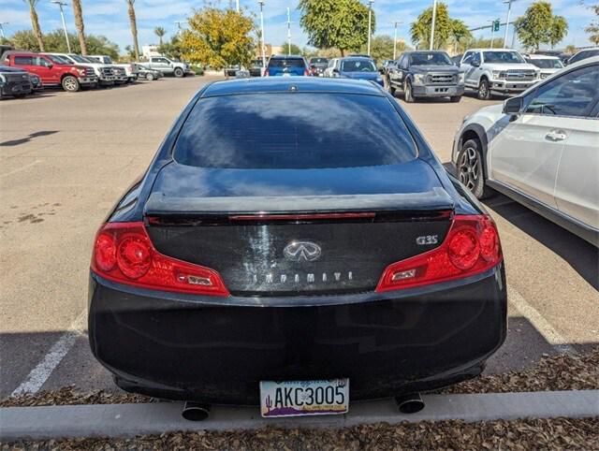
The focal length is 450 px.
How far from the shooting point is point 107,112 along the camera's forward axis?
637 inches

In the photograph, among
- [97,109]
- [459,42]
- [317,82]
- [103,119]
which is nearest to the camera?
[317,82]

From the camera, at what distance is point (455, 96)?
1786 centimetres

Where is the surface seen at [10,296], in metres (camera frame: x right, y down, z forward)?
(-2.28, 0.56, 3.58)

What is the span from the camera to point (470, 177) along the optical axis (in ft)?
18.7

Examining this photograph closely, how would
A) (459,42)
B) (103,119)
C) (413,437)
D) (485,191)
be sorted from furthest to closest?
1. (459,42)
2. (103,119)
3. (485,191)
4. (413,437)

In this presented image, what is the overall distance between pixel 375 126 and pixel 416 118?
12075 millimetres

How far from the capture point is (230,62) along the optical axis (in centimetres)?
2986

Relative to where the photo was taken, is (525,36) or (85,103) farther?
(525,36)

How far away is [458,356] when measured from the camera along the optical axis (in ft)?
6.11

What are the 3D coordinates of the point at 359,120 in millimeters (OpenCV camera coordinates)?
(356, -620, 2672)

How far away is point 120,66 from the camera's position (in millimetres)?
32469

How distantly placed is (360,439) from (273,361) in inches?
29.2

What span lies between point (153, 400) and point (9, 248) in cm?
305

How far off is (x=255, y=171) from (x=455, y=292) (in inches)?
40.8

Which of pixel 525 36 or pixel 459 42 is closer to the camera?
pixel 525 36

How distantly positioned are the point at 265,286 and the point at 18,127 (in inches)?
545

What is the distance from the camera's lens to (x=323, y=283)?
172 centimetres

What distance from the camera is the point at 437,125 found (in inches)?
487

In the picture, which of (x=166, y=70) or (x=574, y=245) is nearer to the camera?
(x=574, y=245)

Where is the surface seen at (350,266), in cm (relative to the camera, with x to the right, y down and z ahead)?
(20, 16, 174)

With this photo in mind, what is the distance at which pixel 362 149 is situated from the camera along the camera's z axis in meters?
2.40

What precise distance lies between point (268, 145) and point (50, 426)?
1748 millimetres
